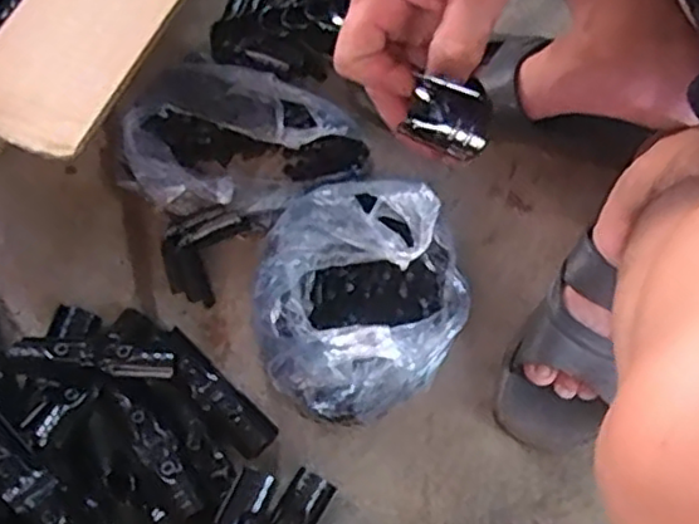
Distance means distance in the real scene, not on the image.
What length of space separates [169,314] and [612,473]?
47.5 centimetres

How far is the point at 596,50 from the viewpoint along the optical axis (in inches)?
23.63

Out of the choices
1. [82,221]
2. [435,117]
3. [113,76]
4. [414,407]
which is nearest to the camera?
[435,117]

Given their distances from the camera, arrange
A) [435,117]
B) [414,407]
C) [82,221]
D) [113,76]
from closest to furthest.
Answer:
[435,117] → [113,76] → [414,407] → [82,221]

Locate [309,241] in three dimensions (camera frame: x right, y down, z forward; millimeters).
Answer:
(-32, -16, 636)

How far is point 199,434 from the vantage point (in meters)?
0.613

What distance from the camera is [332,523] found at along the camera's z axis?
1.990 ft

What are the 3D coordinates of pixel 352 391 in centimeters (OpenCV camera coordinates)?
(0.3, 10.3, 59.9)

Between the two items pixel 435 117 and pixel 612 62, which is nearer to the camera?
pixel 435 117

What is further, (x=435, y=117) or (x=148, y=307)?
(x=148, y=307)

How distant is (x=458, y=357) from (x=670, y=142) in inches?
9.42

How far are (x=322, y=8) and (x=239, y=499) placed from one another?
1.520ft

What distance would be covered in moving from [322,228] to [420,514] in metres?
0.247

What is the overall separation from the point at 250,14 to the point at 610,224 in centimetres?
38.8

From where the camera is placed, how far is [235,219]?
26.34 inches

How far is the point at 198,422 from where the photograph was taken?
0.619 metres

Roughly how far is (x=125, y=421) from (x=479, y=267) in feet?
1.080

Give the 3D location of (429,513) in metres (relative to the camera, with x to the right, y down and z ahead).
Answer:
(0.065, 0.206, 0.614)

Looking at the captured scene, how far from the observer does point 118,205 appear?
2.328 feet

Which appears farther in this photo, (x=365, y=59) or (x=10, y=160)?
(x=10, y=160)

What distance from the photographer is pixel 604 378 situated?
594 millimetres

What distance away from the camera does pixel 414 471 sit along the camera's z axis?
62.2cm

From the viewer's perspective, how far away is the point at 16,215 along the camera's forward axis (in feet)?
2.332
